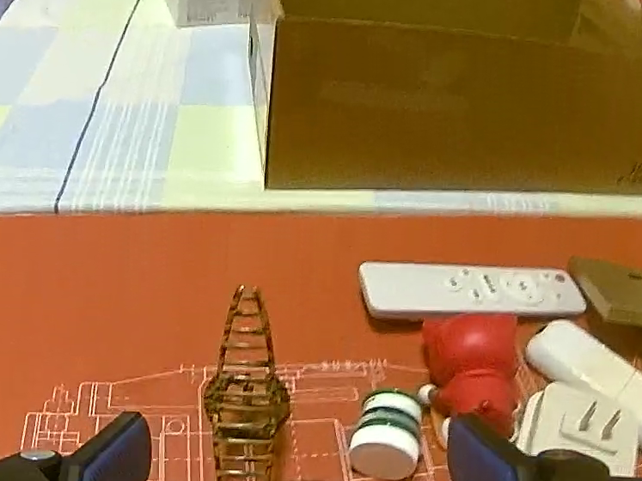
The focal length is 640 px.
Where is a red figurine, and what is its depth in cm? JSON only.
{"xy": [467, 357], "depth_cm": 29.9}
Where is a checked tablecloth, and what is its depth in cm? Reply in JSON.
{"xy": [111, 90], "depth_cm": 52.4}
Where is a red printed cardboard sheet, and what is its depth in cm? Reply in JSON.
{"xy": [60, 323], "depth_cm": 33.6}
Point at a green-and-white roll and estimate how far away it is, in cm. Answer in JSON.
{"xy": [387, 429], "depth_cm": 27.1}
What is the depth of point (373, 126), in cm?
41.0
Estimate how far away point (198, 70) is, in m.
0.561
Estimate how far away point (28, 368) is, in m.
0.311
